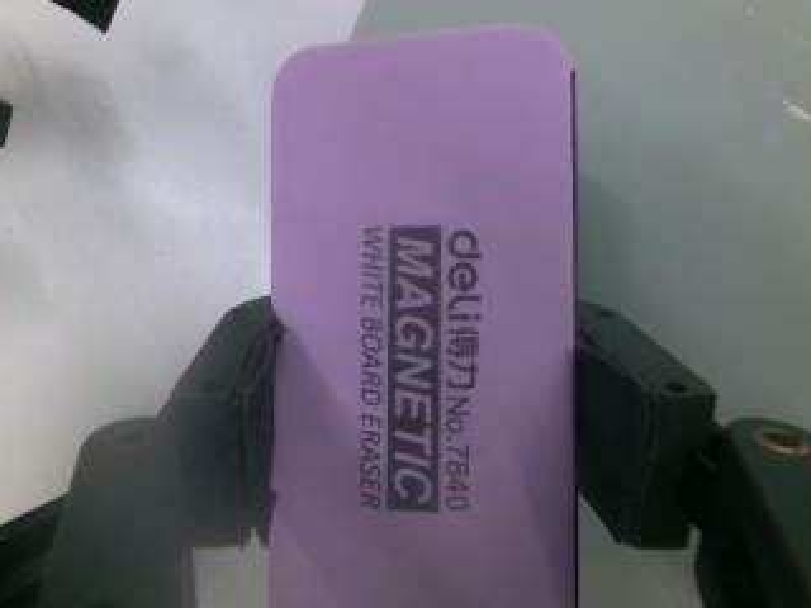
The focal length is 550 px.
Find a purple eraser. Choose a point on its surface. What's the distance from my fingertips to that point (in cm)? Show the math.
Where the fingertips would meet: pixel (410, 335), depth ≈ 11.2 cm
Purple eraser: pixel (424, 520), depth ≈ 8.1 cm
Ahead = object depth - fingertip depth = 8.1 - 11.2 = -3.1 cm
Right of the fingertips ≈ 0.0 cm
Down from the fingertips ≈ 2.5 cm
Distance = sqrt(ahead^2 + right^2 + down^2) = sqrt((-3.1)^2 + 0.0^2 + 2.5^2) = 4.0 cm
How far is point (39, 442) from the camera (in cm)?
18.1
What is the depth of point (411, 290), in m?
0.083
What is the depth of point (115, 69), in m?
0.302
